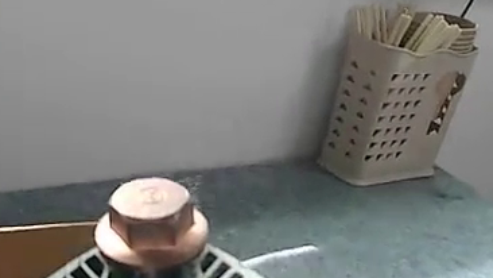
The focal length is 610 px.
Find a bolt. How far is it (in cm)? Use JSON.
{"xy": [151, 211], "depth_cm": 11.6}
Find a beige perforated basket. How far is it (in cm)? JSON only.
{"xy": [396, 99], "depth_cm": 63.4}
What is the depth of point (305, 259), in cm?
52.1
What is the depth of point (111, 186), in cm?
57.9
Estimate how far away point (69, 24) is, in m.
0.49
